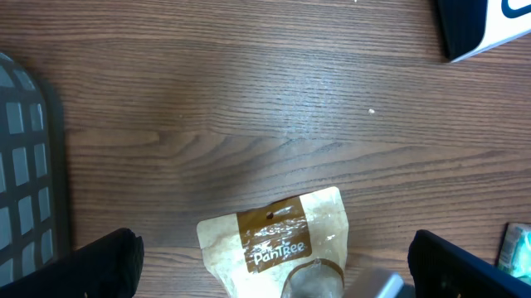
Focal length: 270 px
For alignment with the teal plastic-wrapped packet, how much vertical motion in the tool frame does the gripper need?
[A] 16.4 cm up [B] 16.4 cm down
[B] 16.4 cm down
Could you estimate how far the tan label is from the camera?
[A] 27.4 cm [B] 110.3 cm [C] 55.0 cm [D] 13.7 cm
[A] 27.4 cm
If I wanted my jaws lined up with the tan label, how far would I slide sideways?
0.9 cm to the right
